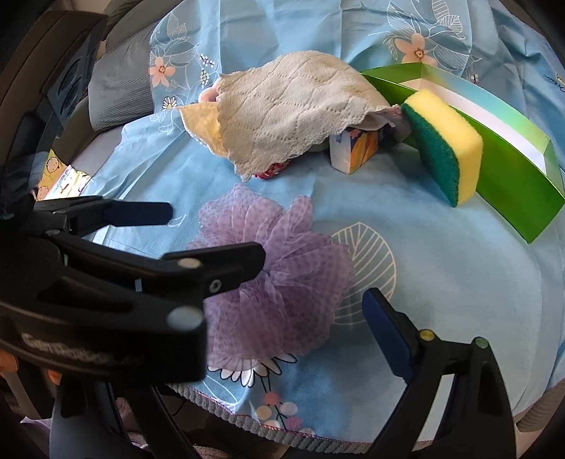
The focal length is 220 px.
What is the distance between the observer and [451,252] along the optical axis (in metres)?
0.133

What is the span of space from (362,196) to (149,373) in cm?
18.7

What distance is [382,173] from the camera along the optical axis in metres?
0.192

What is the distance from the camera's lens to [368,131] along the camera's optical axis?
17.0 centimetres

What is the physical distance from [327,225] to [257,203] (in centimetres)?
5.9

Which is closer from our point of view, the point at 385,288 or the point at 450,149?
the point at 450,149

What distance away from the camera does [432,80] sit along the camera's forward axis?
245 millimetres

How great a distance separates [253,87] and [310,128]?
0.083 metres

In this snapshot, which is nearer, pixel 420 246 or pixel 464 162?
pixel 464 162

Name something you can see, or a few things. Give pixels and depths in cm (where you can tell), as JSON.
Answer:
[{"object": "small printed box", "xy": [357, 150], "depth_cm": 17.9}, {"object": "scrunchie", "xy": [283, 282], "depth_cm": 11.3}, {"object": "red scrap", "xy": [272, 170]}]

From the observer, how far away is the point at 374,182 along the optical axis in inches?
7.39

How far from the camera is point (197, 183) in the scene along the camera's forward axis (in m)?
0.242

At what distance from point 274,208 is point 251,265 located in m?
0.044

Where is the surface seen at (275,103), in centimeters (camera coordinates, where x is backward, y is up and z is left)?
(-16.3, 11.0, 0.7)

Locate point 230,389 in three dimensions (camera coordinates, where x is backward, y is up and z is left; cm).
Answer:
(-12.1, -11.4, 3.8)

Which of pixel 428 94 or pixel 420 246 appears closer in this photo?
pixel 428 94

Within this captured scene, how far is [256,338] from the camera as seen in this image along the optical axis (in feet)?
0.333

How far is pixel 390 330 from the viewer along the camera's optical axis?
0.076 meters
